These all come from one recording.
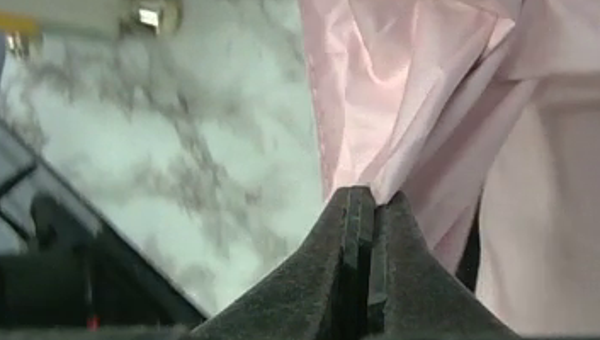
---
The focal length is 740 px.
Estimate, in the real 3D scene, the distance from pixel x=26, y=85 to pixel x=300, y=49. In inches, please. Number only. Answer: 13.1
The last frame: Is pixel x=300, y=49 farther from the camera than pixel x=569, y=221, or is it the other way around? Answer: pixel x=300, y=49
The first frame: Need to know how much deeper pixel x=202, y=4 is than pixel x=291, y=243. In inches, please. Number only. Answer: 2.6
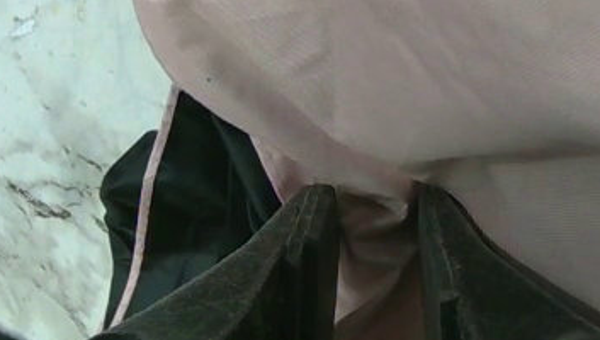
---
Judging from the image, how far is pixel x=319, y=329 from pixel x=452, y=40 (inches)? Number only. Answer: 2.2
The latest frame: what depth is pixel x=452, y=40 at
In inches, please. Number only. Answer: 5.3
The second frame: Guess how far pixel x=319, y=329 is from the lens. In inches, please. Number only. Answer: 4.9
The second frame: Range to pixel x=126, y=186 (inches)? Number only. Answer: 7.1
